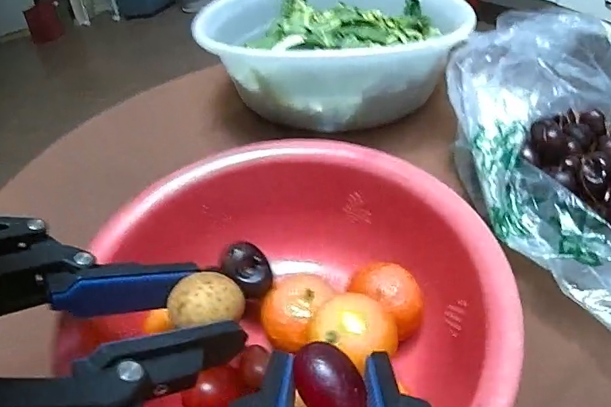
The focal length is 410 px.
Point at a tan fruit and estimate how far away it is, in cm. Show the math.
Pixel: (205, 298)
Edges: (166, 303), (242, 293)
Apparent size = √((242 − 166)² + (303 − 293)²) = 77 px
Real size ≈ 2.7 cm
Distance = focal length × real size ÷ apparent size = 410 × 2.7 ÷ 77 = 14.4 cm
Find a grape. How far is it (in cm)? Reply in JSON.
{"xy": [331, 384], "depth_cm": 11.1}
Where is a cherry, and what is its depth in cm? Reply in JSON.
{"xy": [246, 269], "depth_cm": 18.5}
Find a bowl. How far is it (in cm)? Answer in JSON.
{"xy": [487, 264], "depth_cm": 15.9}
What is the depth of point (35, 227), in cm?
12.5
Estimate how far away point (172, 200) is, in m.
0.201
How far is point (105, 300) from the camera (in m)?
0.129
